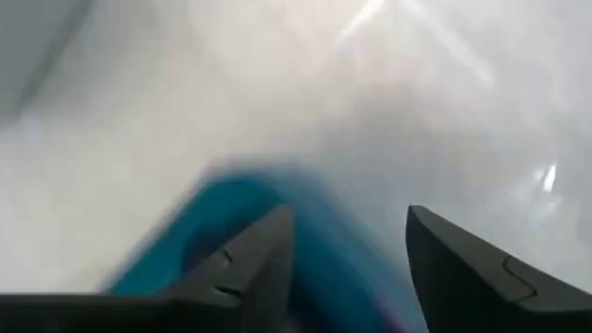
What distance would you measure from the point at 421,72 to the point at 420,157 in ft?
0.139

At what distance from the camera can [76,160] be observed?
23.1cm

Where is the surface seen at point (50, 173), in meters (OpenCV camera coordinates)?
(-0.151, 0.004, 0.237)

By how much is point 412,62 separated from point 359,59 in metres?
0.026

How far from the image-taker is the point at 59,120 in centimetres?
23.0

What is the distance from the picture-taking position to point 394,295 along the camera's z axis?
19.8cm

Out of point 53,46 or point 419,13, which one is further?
point 53,46

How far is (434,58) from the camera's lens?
6.94 inches

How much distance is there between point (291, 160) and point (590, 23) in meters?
0.155

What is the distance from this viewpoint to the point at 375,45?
182 mm

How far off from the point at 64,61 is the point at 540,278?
0.827 feet

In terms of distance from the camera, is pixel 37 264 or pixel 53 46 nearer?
pixel 53 46

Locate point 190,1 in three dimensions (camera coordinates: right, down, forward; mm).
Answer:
(-56, -88, 199)

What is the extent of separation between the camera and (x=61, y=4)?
0.198m

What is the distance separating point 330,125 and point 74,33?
157mm

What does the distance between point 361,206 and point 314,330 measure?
67 mm

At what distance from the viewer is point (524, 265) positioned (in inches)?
2.70

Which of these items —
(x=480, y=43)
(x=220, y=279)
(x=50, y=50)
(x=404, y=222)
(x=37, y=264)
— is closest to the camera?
(x=220, y=279)

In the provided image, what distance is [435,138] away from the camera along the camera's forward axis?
18.2 cm

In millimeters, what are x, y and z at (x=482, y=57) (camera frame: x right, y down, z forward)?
(89, -52, 171)

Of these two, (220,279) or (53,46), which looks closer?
(220,279)

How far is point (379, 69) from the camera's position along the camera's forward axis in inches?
7.21

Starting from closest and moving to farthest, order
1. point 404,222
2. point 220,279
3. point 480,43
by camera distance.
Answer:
point 220,279
point 480,43
point 404,222
